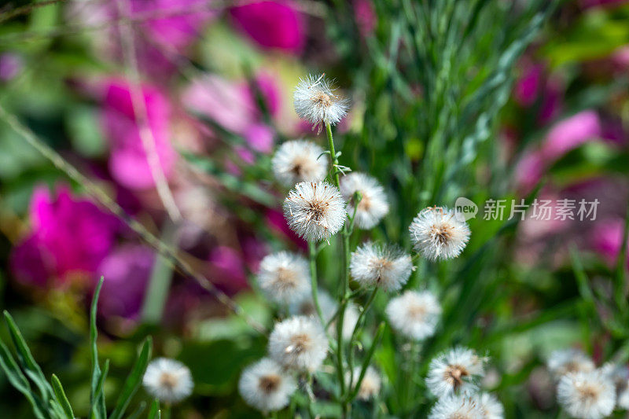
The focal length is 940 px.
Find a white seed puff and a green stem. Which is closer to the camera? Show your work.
White seed puff: pixel (314, 211), depth ≈ 21.9 cm
Green stem: pixel (314, 280), depth ≈ 24.9 cm
Depths: 21.9 < 24.9
Answer: white seed puff
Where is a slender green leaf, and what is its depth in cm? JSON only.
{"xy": [62, 397], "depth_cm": 23.6}
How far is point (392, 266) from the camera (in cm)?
23.0
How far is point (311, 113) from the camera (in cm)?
22.2
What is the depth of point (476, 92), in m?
0.317
